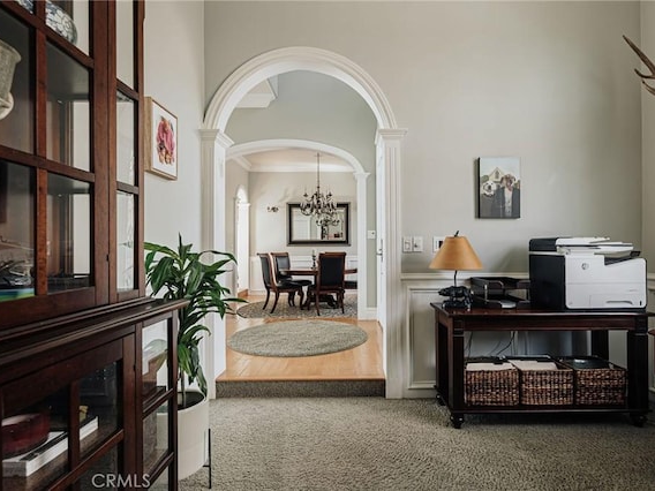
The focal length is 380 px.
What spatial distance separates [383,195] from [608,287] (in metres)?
1.58

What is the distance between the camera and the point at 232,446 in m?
2.18

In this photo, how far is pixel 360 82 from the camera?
2.87 metres

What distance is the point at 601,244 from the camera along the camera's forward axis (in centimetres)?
235

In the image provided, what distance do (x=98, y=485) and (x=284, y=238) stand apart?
7.44 m

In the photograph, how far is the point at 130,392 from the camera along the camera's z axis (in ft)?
3.71

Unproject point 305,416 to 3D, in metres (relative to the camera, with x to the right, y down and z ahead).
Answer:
(-0.15, 1.14, 2.54)

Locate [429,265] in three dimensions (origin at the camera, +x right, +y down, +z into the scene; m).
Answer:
(0.74, 0.15, 2.76)

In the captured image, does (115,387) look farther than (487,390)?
No

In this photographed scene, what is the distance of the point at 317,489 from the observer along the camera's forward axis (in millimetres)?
1794

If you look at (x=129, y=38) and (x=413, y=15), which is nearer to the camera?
(x=129, y=38)

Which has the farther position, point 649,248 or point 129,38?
point 649,248

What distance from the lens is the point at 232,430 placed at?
238cm

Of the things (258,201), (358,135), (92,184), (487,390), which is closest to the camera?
(92,184)

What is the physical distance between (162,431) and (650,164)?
138 inches

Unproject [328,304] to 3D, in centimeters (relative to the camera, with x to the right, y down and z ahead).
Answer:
(1, 102, 655)

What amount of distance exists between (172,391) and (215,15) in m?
2.75

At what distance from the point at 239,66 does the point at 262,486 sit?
2.78 m

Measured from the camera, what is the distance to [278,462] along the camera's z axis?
2.01m

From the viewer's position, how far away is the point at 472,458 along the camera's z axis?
6.66ft

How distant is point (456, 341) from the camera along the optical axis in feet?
7.69

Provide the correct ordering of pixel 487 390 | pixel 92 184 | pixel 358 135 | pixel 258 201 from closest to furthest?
pixel 92 184
pixel 487 390
pixel 358 135
pixel 258 201

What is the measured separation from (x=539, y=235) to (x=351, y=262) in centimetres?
545
